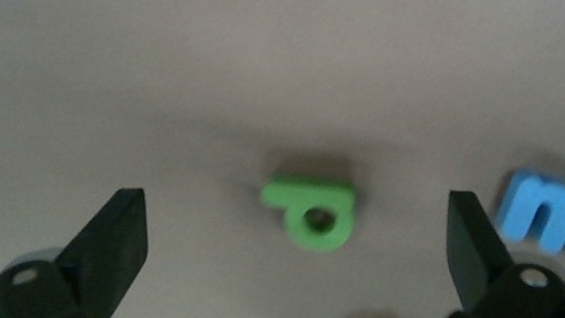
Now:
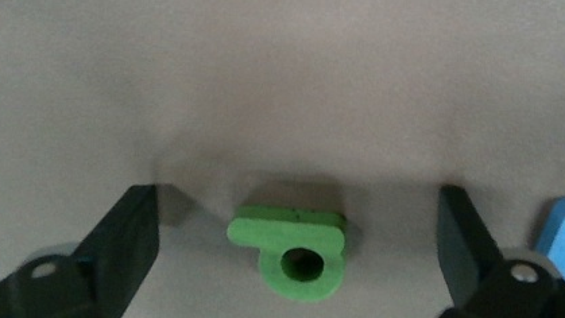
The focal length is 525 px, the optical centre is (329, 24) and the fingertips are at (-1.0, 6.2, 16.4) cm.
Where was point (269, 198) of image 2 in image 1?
[293, 168]
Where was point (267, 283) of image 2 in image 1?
[291, 237]
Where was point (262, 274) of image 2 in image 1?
[287, 229]
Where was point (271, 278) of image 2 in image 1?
[295, 232]
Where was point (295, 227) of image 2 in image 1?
[314, 192]
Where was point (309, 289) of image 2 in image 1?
[324, 240]
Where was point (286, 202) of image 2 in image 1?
[307, 171]
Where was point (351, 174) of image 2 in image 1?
[358, 149]
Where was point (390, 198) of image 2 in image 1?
[390, 168]
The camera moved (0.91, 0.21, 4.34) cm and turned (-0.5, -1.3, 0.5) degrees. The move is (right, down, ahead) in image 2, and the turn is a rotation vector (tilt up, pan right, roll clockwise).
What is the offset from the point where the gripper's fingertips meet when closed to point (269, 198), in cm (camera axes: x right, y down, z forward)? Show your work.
In image 1: (293, 168)
Lens distortion: small
With the camera's turn undone = (293, 168) rotated by (0.5, 1.3, -0.5) degrees = (306, 163)
Parallax in x = 306 - 269 = 37 px
Pixels from centre = 306 - 329 = -23 px
Depth = (focal length × move right - pixels from centre × move ahead) / parallax = (525 × 0.91 - (-23) × 4.34) / 37 = (477.75 - (-99.82)) / 37 = 577.57 / 37 = 15.6 cm
Right of the camera = (x - centre x) × depth / focal length = (269 - 329) × 15.6 / 525 = -1.8 cm
Down from the camera = (y - centre y) × depth / focal length = (198 - 24) × 15.6 / 525 = 5.2 cm
Offset = (right, down, depth) - fingertips = (-1.8, 5.2, 15.6) - (-1.0, 6.2, 16.4) = (-0.8, -1.0, -0.8) cm
Between the fingers? maybe
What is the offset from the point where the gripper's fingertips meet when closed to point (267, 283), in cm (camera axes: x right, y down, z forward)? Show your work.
In image 1: (291, 237)
Lens distortion: small
With the camera's turn undone = (291, 237) rotated by (0.5, 1.3, -0.5) degrees = (305, 232)
Parallax in y = 232 - 283 = -51 px
Pixels from centre = 232 - 24 = 208 px
Depth = (focal length × move down - pixels from centre × move ahead) / parallax = (525 × 0.21 - 208 × 4.34) / (-51) = (110.25 - 902.72) / (-51) = -792.47 / (-51) = 15.5 cm
Right of the camera = (x - centre x) × depth / focal length = (267 - 329) × 15.5 / 525 = -1.8 cm
Down from the camera = (y - centre y) × depth / focal length = (283 - 24) × 15.5 / 525 = 7.6 cm
Offset = (right, down, depth) - fingertips = (-1.8, 7.6, 15.5) - (-1.0, 6.2, 16.4) = (-0.8, 1.4, -0.9) cm
Between the fingers? maybe
